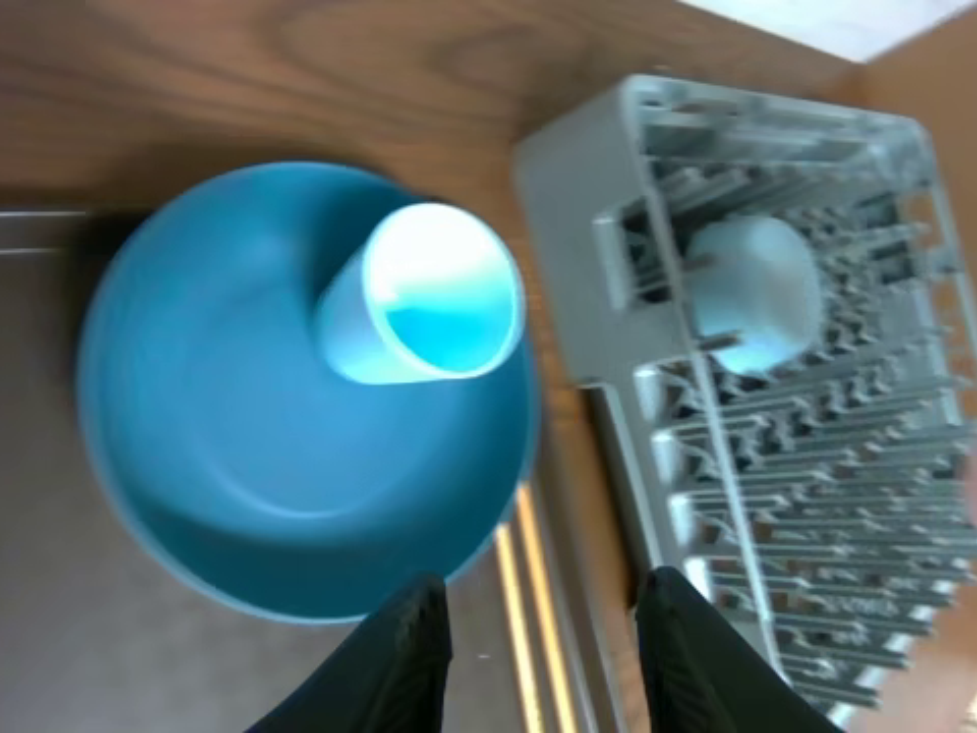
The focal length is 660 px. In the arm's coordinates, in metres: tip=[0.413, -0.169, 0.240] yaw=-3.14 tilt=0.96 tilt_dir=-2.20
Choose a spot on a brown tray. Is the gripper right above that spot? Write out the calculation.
Brown tray: at (55, 640)
Where the gripper would land: (194, 565)
Error right in the image ≈ -0.034 m
Error up in the image ≈ -0.028 m
Image right, in the arm's axes = (cos(yaw), sin(yaw)) = (cos(-3.14), sin(-3.14)) = (-1.000, -0.002)
Image up, in the arm's axes = (-sin(yaw), cos(yaw)) = (0.002, -1.000)
Move = error right × image right + error up × image up = -0.034 × (-1.000, -0.002) + (-0.028) × (0.002, -1.000) = (0.034, 0.028) m
New position = tip + move = (0.413, -0.169) + (0.034, 0.028) = (0.447, -0.141) m
Distance to move = √(0.034² + 0.028²) = 0.044 m
Lined up (within 0.02 m)? 0.044 ≥ 0.02, so no
